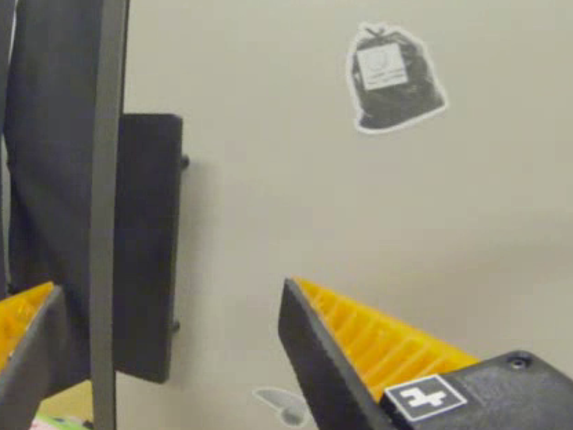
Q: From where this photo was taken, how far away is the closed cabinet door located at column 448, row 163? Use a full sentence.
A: The distance from the camera to the closed cabinet door located at column 448, row 163 is 17.3 cm.
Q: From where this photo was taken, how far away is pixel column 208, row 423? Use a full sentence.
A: The distance from the camera to pixel column 208, row 423 is 22.7 cm.
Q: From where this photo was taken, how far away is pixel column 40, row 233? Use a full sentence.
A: The distance from the camera to pixel column 40, row 233 is 89.0 cm.
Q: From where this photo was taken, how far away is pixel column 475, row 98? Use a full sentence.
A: The distance from the camera to pixel column 475, row 98 is 16.5 cm.
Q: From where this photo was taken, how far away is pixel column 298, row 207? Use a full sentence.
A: The distance from the camera to pixel column 298, row 207 is 19.3 cm.
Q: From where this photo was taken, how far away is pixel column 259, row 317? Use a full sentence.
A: The distance from the camera to pixel column 259, row 317 is 20.6 cm.
